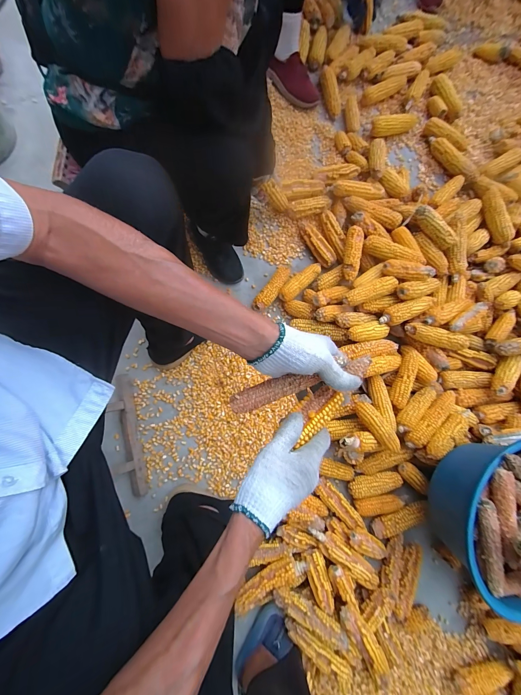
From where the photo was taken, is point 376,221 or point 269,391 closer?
point 269,391

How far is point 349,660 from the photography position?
58.1 cm

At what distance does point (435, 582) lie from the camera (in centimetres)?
68.7

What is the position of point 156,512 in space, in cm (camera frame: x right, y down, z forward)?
(-26.4, 41.8, 69.6)

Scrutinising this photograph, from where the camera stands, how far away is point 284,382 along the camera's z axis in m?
0.366

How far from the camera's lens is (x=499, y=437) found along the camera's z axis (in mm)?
666

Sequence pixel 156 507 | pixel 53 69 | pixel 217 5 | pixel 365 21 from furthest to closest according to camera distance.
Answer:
1. pixel 365 21
2. pixel 156 507
3. pixel 53 69
4. pixel 217 5

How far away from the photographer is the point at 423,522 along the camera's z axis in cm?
68.3

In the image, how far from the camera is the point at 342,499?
0.687m

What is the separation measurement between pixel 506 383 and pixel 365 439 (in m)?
0.416

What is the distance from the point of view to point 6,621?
0.285m

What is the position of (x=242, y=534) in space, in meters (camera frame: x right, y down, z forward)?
(-0.018, 0.196, 0.288)

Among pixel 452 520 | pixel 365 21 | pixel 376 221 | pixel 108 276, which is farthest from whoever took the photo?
pixel 365 21

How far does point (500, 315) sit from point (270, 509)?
893mm

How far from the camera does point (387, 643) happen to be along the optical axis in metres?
0.622

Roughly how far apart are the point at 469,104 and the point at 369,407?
1.197 m

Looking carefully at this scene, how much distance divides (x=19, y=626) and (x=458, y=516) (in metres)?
0.701

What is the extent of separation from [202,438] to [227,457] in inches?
3.24

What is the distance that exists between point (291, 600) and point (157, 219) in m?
0.791

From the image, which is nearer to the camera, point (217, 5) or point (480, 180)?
point (217, 5)

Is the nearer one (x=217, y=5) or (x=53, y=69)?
(x=217, y=5)

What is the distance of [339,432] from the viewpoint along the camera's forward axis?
0.711m

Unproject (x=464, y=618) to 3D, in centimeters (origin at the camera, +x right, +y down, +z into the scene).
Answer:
(50.2, 66.7, 67.7)
